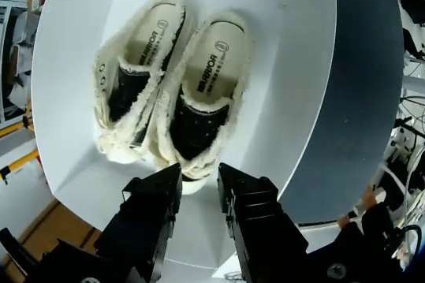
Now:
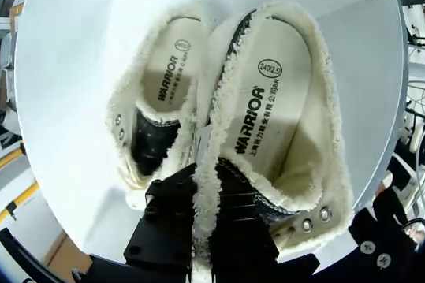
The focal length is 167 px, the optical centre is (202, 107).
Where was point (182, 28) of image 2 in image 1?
[164, 11]
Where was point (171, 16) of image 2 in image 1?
[156, 2]
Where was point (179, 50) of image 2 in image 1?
[159, 28]
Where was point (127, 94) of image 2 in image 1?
[112, 49]
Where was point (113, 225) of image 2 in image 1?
[85, 177]
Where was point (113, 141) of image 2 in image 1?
[95, 81]
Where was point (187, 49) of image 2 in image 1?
[165, 27]
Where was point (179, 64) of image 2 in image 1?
[158, 38]
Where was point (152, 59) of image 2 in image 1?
[138, 31]
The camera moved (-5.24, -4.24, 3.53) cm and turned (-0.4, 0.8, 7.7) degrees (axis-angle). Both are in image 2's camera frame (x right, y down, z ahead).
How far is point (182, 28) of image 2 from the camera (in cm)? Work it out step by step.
In image 1: (164, 11)
Lens distortion: too large to triangulate
Estimated depth ≈ 16.1 cm
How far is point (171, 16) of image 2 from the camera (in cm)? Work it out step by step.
In image 1: (156, 2)
Lens distortion: too large to triangulate
Estimated depth ≈ 15.0 cm
